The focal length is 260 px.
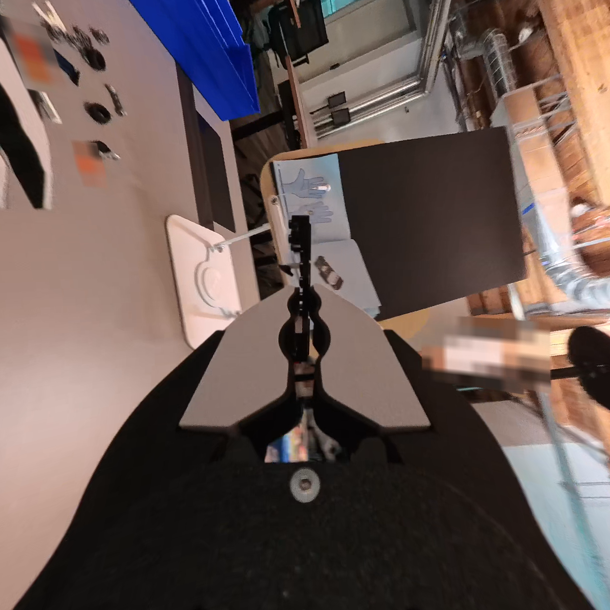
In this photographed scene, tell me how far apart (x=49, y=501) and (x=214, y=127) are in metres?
0.725

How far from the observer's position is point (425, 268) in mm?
445

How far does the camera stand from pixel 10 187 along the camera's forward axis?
229 millimetres

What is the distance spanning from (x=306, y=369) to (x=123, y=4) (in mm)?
1365

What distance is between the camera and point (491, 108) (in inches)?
134.90

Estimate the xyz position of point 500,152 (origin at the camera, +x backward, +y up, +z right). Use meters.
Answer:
(-0.466, 0.278, 0.355)

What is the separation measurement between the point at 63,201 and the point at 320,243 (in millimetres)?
308

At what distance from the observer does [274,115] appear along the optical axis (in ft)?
7.366

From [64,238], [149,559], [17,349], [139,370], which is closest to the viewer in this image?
[149,559]

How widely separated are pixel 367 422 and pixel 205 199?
559mm

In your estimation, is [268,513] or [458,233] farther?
[458,233]

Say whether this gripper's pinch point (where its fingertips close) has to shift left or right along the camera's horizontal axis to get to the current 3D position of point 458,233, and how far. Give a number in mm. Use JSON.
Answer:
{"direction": "right", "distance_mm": 273}

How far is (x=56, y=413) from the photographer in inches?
8.86

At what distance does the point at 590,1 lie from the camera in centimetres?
228.3

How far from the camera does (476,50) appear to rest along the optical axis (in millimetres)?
3031

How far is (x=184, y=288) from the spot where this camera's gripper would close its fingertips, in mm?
323

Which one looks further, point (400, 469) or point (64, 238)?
point (64, 238)

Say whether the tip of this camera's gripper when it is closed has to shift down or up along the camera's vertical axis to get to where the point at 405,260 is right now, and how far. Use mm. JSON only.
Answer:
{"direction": "up", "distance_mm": 67}

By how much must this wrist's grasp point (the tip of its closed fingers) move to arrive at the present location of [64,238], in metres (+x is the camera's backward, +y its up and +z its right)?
(-0.117, 0.060, -0.245)

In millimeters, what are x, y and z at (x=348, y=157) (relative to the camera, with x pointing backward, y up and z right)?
(-415, 239, 71)

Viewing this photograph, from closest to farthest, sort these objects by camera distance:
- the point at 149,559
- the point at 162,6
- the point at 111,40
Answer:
1. the point at 149,559
2. the point at 111,40
3. the point at 162,6

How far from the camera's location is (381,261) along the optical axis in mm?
430

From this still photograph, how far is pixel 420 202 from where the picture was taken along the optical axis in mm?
440

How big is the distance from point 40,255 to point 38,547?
240mm

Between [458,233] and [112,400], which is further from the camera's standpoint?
[458,233]

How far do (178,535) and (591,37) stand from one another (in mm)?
4156

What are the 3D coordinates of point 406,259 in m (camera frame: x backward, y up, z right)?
(-0.438, 0.079, 0.174)
